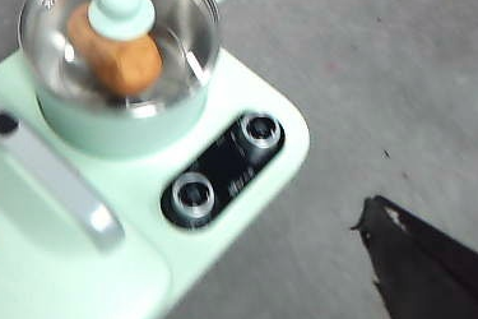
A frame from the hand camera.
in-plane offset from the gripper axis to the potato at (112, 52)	left 5.0 cm and down 6.5 cm
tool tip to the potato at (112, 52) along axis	31.6 cm
